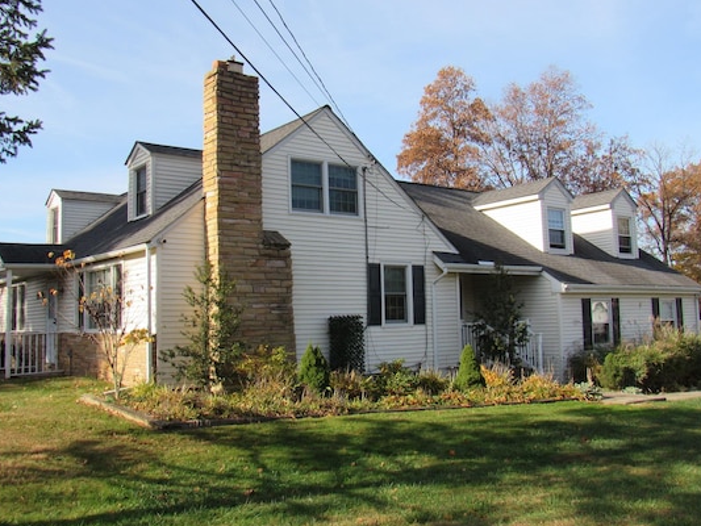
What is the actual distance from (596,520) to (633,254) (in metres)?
19.7

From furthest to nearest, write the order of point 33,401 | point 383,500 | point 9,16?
point 33,401 → point 9,16 → point 383,500

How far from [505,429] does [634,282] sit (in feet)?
42.5

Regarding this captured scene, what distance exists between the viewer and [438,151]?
122 ft

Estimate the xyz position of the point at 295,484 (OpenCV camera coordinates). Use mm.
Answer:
(-547, 2188, 6472)

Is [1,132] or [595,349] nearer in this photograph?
[1,132]

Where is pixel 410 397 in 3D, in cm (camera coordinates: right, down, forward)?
(104, 232, 1131)

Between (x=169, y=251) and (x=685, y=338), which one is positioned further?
(x=685, y=338)

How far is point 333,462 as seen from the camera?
23.8ft

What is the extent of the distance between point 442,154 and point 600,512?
32661 mm

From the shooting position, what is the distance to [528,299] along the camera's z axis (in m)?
18.4

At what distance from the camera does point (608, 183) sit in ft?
126

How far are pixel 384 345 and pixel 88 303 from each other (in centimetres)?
665

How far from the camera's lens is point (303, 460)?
285 inches

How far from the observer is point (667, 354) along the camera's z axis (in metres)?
15.7

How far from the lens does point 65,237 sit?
2000 centimetres

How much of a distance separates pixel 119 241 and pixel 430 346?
7615 millimetres

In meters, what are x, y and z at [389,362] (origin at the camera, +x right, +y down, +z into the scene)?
(0.90, 2.26, 14.96)

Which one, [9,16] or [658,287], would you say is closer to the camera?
[9,16]

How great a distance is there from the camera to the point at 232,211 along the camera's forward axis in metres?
12.5

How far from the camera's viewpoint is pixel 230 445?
7.67 meters

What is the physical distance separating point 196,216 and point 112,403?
14.3 ft

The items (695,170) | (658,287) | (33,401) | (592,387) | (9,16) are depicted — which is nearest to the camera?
(9,16)
